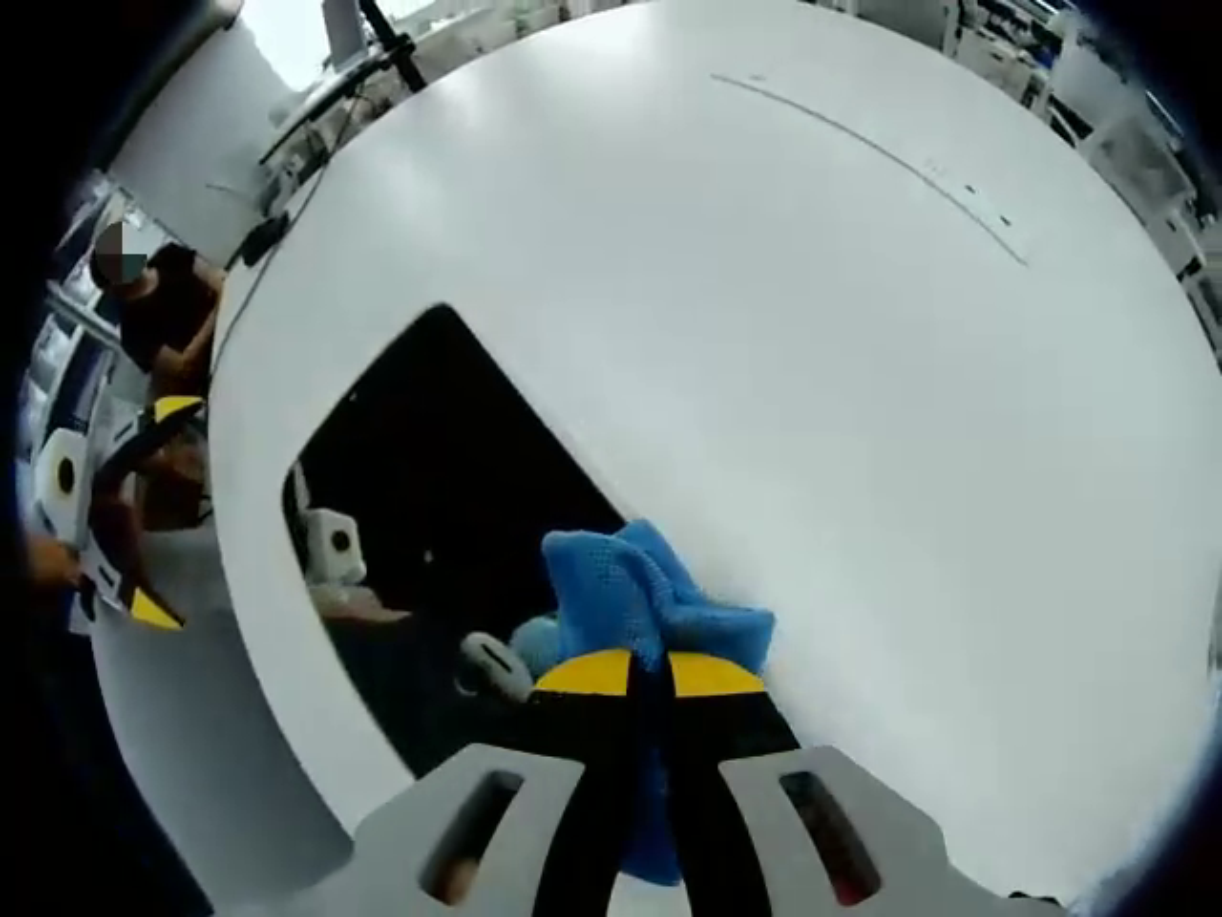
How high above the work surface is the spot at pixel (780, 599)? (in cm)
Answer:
About 0.0 centimeters.
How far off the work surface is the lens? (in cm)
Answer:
About 14.6 centimeters.
